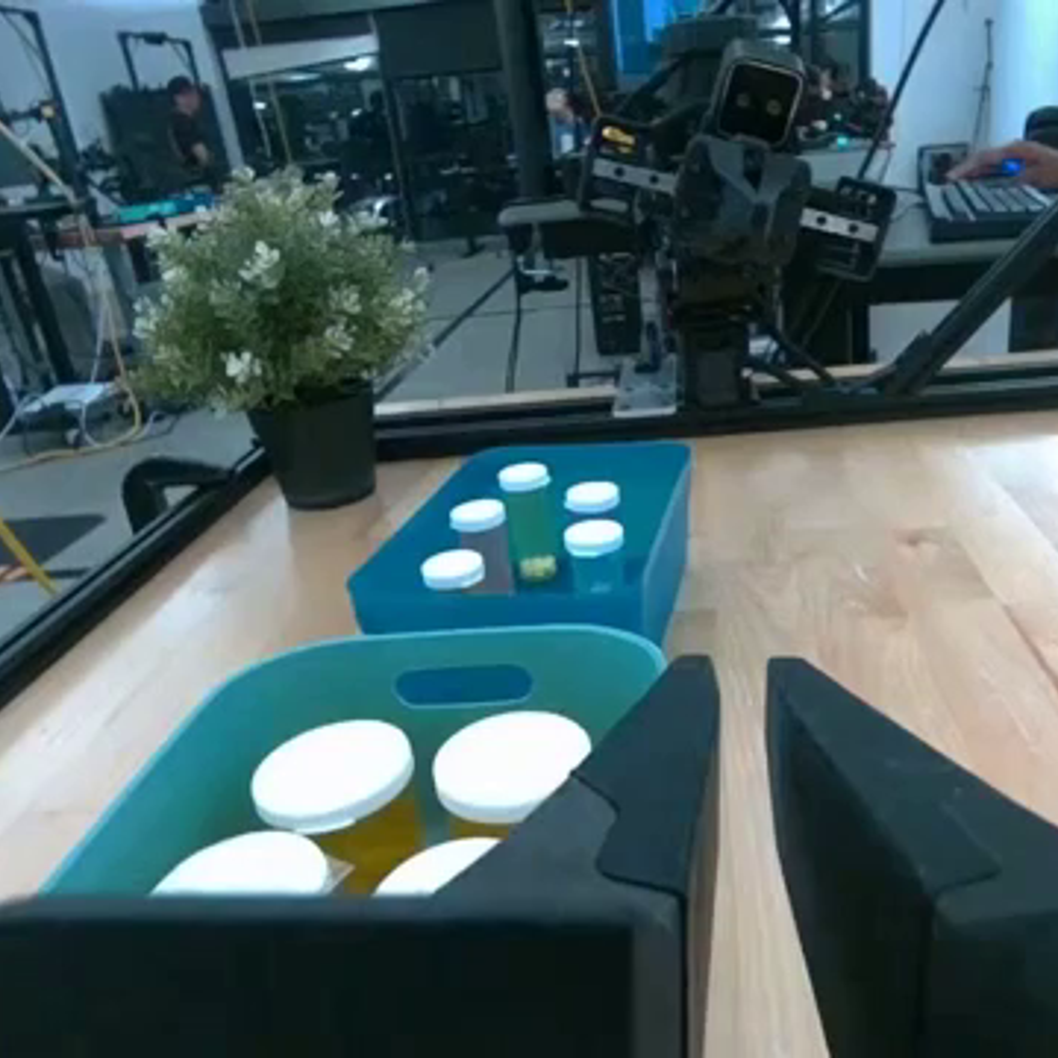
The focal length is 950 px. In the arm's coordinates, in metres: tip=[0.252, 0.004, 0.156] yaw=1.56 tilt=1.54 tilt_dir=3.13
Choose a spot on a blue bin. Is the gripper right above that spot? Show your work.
Blue bin: pixel (398, 606)
Going straight down, the gripper lands: below the image
Offset right in the image ≈ -0.124 m
Offset up in the image ≈ 0.250 m
Image right, in the arm's axes = (cos(yaw), sin(yaw)) = (cos(1.56), sin(1.56)) = (0.011, 1.000)
Image up, in the arm's axes = (-sin(yaw), cos(yaw)) = (-1.000, 0.011)
Move = offset right · image right + offset up · image up = -0.124 · (0.011, 1.000) + 0.250 · (-1.000, 0.011) = (-0.251, -0.121) m
Goal = tip + move = (0.252, 0.004) + (-0.251, -0.121) = (0.001, -0.117) m
Length of the move = √((-0.251)² + (-0.121)²) = 0.279 m
Lined up (within 0.02 m)? 0.279 ≥ 0.02, so no
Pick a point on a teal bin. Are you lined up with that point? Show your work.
Teal bin: pixel (430, 680)
Going straight down, the gripper lands: below the image
Offset right in the image ≈ -0.097 m
Offset up in the image ≈ 0.190 m
Image right, in the arm's axes = (cos(yaw), sin(yaw)) = (cos(1.56), sin(1.56)) = (0.011, 1.000)
Image up, in the arm's axes = (-sin(yaw), cos(yaw)) = (-1.000, 0.011)
Move = offset right · image right + offset up · image up = -0.097 · (0.011, 1.000) + 0.190 · (-1.000, 0.011) = (-0.191, -0.095) m
Goal = tip + move = (0.252, 0.004) + (-0.191, -0.095) = (0.061, -0.091) m
Length of the move = √((-0.191)² + (-0.095)²) = 0.213 m
Lined up (within 0.02 m)? 0.213 ≥ 0.02, so no
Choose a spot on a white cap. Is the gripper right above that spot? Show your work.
White cap: pixel (509, 759)
Going straight down, the gripper lands: below the image
Offset right in the image ≈ -0.060 m
Offset up in the image ≈ 0.132 m
Image right, in the arm's axes = (cos(yaw), sin(yaw)) = (cos(1.56), sin(1.56)) = (0.011, 1.000)
Image up, in the arm's axes = (-sin(yaw), cos(yaw)) = (-1.000, 0.011)
Move = offset right · image right + offset up · image up = -0.060 · (0.011, 1.000) + 0.132 · (-1.000, 0.011) = (-0.133, -0.059) m
Goal = tip + move = (0.252, 0.004) + (-0.133, -0.059) = (0.119, -0.055) m
Length of the move = √((-0.133)² + (-0.059)²) = 0.145 m
Lined up (within 0.02 m)? 0.145 ≥ 0.02, so no
